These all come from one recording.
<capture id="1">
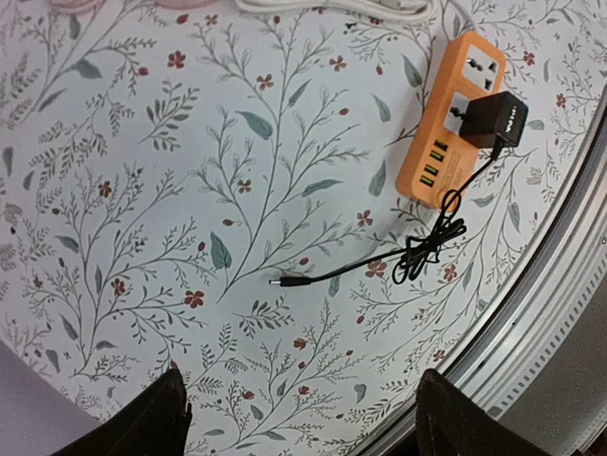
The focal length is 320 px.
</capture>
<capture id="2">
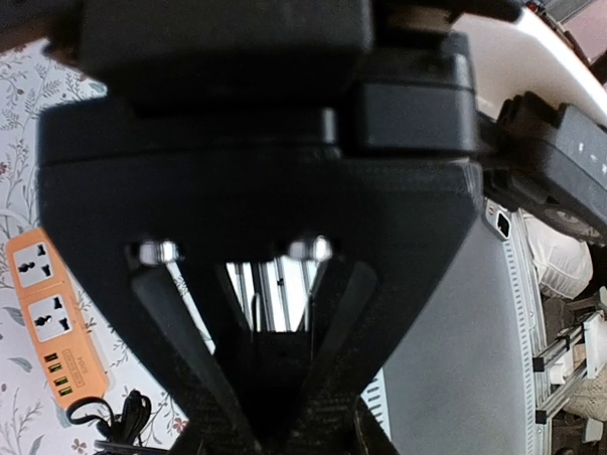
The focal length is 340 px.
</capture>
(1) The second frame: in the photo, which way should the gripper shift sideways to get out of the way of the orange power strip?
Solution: Right
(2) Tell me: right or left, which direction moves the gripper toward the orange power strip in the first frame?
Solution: Right
